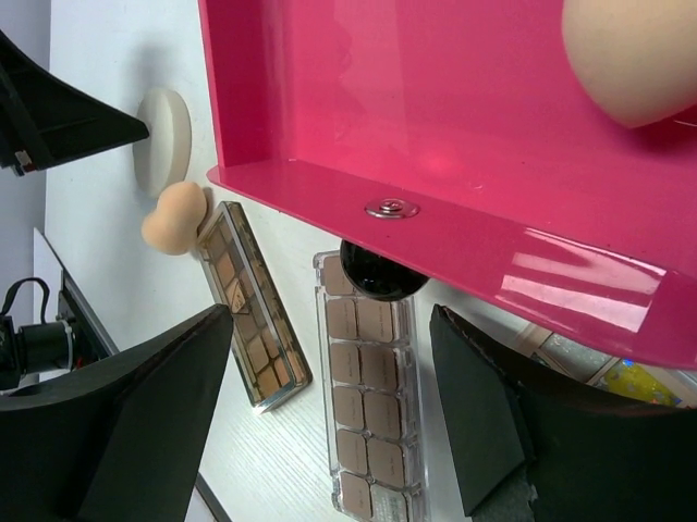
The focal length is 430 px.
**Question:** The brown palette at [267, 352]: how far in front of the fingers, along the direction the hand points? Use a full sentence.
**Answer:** Along where the gripper points, the separation between its tips and the brown palette at [267, 352] is 40mm.

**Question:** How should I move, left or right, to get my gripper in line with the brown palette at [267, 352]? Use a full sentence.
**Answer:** In this image, the brown palette at [267, 352] sits on the gripper's left.

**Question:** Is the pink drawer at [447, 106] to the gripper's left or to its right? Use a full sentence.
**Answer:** To line up with the pink drawer at [447, 106], the gripper must shift right.

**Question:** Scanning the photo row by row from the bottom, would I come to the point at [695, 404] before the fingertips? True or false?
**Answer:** True.

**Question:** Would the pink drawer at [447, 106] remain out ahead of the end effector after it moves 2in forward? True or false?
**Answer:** False

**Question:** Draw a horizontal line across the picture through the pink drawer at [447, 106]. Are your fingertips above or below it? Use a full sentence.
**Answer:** The fingertips appear below the pink drawer at [447, 106] in the picture.

